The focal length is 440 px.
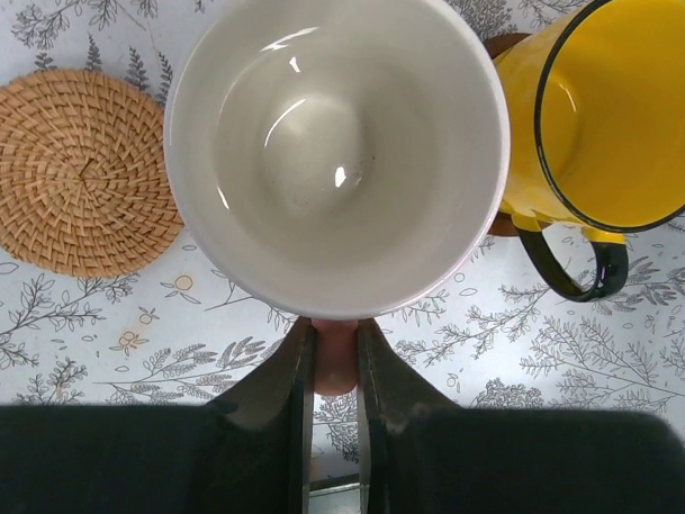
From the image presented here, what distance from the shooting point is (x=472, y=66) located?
0.338 ft

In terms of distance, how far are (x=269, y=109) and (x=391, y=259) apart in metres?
0.057

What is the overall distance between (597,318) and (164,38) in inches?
11.85

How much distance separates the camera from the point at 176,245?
0.226 metres

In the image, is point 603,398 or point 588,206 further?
point 603,398

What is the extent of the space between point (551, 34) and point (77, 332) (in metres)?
0.252

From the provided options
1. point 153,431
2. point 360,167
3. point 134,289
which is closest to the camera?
point 153,431

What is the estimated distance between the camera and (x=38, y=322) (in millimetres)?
220

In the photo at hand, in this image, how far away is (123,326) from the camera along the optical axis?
0.228m

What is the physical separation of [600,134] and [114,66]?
24.2 cm

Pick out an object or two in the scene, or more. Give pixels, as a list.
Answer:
- pink cup (334, 151)

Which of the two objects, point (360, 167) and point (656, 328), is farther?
point (656, 328)

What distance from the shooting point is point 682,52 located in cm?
17.4

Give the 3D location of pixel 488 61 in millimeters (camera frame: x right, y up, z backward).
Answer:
(34, 45, -102)

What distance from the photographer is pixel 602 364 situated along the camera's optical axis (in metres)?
0.291

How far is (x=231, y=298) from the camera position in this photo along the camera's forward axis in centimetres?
23.6

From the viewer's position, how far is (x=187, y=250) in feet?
0.748

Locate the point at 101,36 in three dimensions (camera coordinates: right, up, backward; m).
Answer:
(-0.112, 0.103, -0.205)
